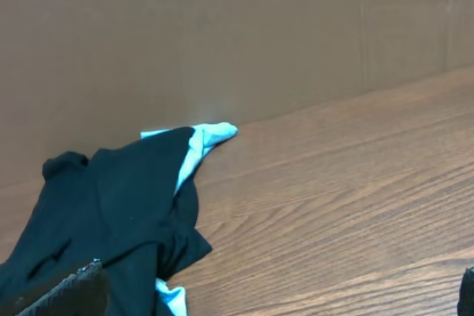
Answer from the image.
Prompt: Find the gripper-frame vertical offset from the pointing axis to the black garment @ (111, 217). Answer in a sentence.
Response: The up/down offset of the black garment @ (111, 217) from the tool axis, in gripper coordinates, is 17.4 cm down.

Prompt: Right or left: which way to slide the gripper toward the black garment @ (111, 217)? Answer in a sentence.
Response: For alignment with the black garment @ (111, 217), the direction of travel is left.

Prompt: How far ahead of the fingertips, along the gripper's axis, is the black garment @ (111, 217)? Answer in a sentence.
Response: The axial distance from the jaws to the black garment @ (111, 217) is 26.1 cm.

